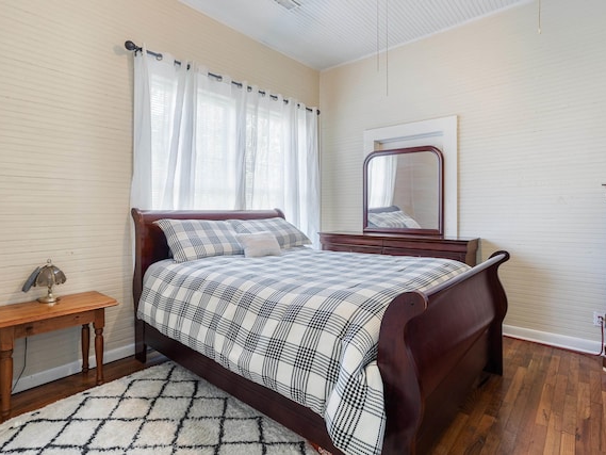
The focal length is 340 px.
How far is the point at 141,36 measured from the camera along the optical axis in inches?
110

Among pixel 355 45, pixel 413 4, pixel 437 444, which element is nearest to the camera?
pixel 437 444

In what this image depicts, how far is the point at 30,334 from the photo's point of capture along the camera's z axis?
6.58ft

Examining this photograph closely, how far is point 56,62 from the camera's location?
7.74 ft

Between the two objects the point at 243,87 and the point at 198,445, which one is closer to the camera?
the point at 198,445

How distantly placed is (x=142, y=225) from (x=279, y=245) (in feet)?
3.70

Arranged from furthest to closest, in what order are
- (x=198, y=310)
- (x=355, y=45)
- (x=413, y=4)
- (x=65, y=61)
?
(x=355, y=45)
(x=413, y=4)
(x=65, y=61)
(x=198, y=310)

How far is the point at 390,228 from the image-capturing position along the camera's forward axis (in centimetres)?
390

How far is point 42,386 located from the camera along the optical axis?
7.59 ft

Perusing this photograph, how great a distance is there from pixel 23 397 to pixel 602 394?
11.7 ft

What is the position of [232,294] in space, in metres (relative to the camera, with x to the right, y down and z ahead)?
(-0.38, 0.36, 1.86)

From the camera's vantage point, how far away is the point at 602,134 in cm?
265

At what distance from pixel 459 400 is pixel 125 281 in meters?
2.47

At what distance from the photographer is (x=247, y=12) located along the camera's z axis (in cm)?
323

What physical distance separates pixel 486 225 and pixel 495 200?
248 mm

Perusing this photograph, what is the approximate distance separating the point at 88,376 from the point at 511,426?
266 centimetres

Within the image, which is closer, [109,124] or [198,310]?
[198,310]

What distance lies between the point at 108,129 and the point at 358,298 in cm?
230

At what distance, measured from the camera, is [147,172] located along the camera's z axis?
279 cm

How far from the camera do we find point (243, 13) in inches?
128

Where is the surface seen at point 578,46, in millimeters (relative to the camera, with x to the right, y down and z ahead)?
(2250, -1475, 2735)

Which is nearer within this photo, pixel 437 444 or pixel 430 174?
pixel 437 444

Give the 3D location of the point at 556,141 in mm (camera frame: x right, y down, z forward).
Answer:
(2154, -732, 2854)
